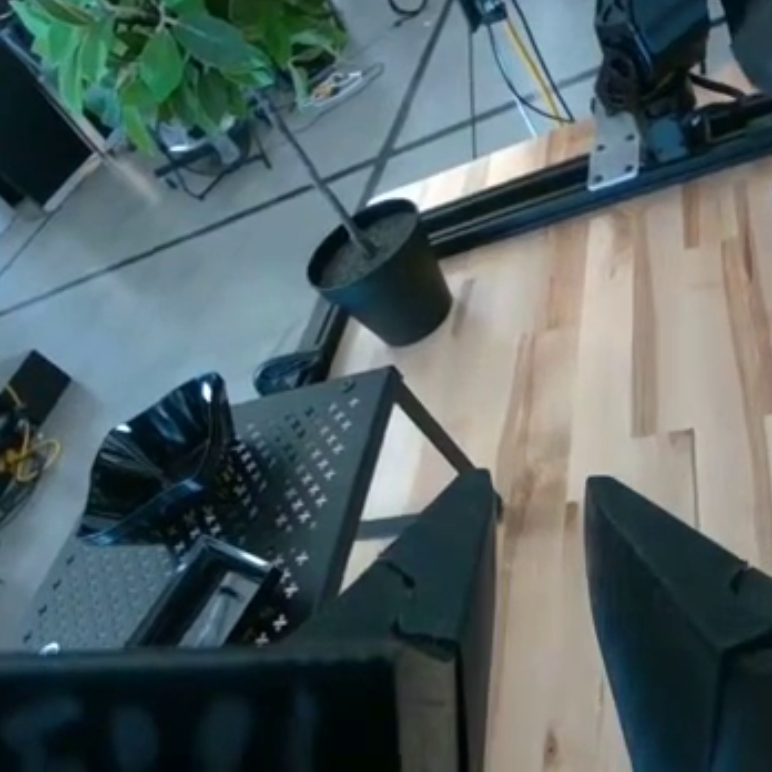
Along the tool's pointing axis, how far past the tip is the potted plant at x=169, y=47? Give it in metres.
0.356 metres
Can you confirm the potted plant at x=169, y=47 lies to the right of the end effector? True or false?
false
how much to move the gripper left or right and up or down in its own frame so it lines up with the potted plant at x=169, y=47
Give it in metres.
0.191 metres to the left, 0.095 metres up
